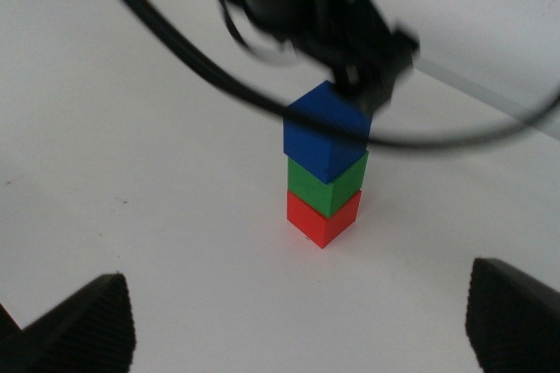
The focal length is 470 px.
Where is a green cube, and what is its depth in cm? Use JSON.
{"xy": [326, 196], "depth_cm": 39.0}
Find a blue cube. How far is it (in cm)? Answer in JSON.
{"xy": [323, 153], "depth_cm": 35.3}
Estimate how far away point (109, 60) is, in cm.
60.6
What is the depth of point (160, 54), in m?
0.616
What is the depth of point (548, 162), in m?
0.523
